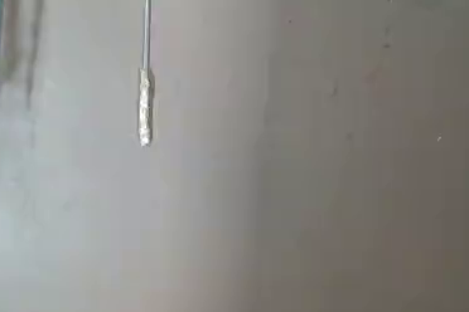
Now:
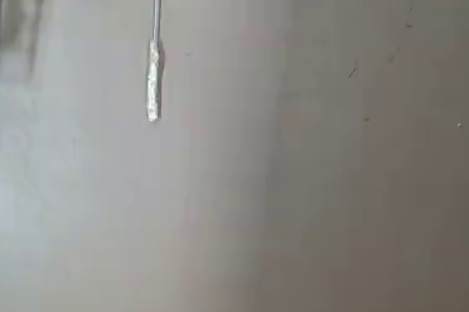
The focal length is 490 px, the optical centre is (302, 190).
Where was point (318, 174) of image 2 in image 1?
[305, 190]
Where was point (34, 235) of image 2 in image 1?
[33, 259]
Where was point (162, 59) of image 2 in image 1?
[152, 86]
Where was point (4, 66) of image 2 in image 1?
[3, 97]
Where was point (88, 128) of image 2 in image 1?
[84, 154]
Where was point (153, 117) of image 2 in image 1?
[145, 141]
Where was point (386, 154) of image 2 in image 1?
[370, 168]
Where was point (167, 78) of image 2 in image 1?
[157, 103]
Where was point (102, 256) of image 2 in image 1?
[99, 277]
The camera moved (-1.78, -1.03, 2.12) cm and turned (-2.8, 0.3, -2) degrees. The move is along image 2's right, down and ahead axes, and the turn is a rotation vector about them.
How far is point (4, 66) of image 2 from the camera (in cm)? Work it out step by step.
Same point in image 1: (3, 97)
Lens distortion: small
Without the rotation = (3, 97) rotated by (2.8, -0.3, 2) degrees = (0, 61)
Shift in y = 61 - 66 = -5 px, too small to triangulate
Depth ~ 57.5 cm
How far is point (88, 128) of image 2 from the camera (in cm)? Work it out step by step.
Same point in image 1: (84, 154)
Lens distortion: small
Without the rotation = (84, 154) rotated by (2.8, -0.3, 2) degrees = (82, 122)
Shift in x = 82 - 88 = -6 px, too small to triangulate
Depth ~ 59.2 cm
